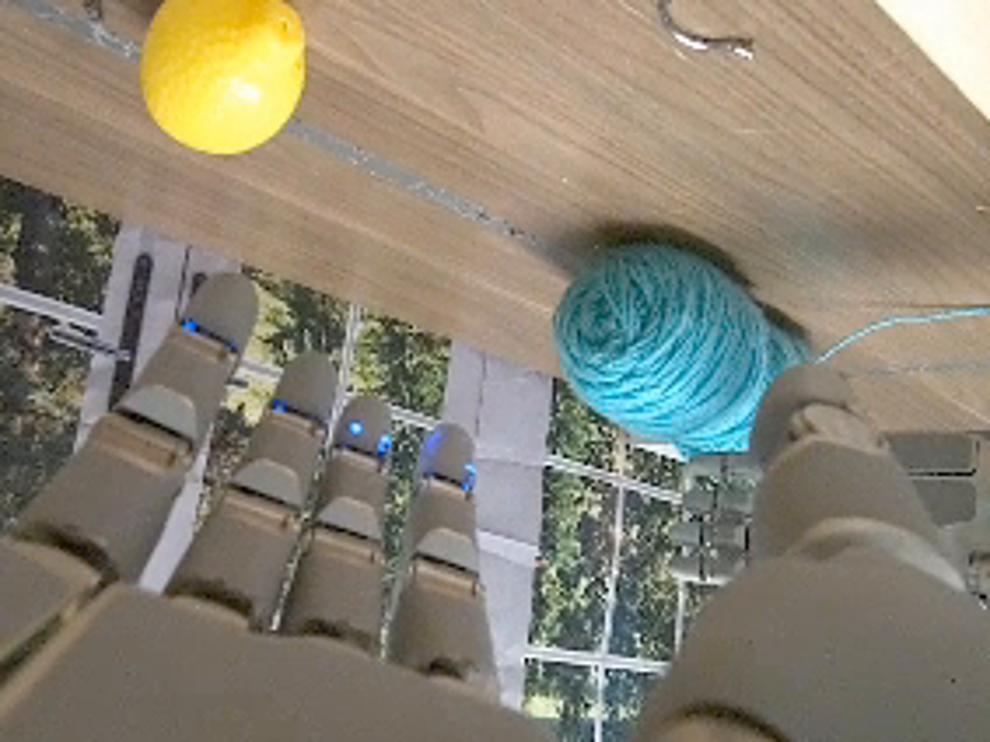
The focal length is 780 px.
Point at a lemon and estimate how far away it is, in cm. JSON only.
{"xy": [222, 54], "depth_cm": 29.8}
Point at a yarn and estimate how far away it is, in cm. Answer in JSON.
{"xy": [673, 344], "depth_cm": 44.7}
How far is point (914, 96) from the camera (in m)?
0.311
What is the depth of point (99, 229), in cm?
61.8
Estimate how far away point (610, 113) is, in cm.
36.0
